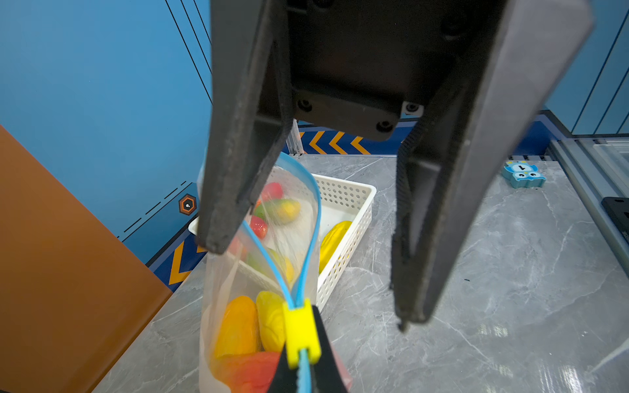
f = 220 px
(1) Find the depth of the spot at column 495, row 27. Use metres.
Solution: 0.05 metres
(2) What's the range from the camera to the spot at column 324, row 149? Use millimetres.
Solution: 828 millimetres
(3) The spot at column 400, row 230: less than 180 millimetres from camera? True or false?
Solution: true
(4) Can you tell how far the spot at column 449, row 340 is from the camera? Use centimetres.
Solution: 30 centimetres
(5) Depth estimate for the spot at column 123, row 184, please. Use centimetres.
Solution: 40 centimetres
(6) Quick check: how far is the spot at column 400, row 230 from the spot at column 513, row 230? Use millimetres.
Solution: 459 millimetres
